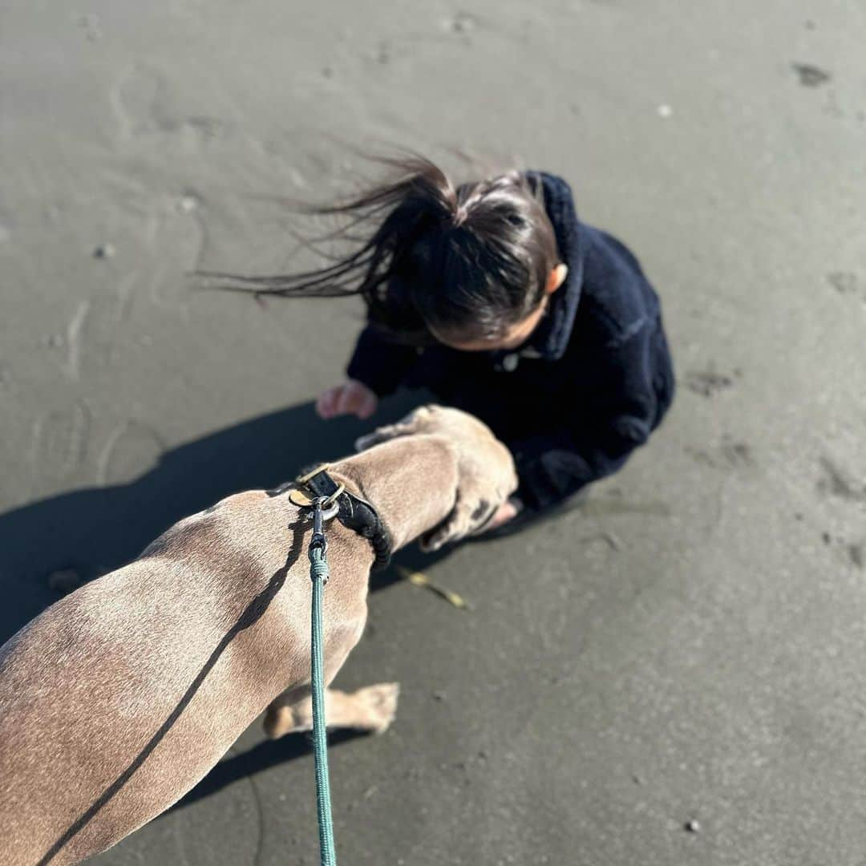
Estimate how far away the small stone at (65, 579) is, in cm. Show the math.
Edge pixels: (47, 581), (82, 581)
True size ≈ 11.3 cm
Size in pixels = 82 - 47 = 35 px
Focal length ≈ 820 px
Depth = focal length * true size / size in pixels = 820 * 11.3 / 35 = 264.7 cm
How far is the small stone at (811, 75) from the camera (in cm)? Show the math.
Edge pixels: (792, 70), (830, 75)
True size ≈ 18.2 cm
Size in pixels = sqrt((830 - 792)^2 + (75 - 70)^2) = 38 px
Depth = focal length * true size / size in pixels = 820 * 18.2 / 38 = 392.7 cm
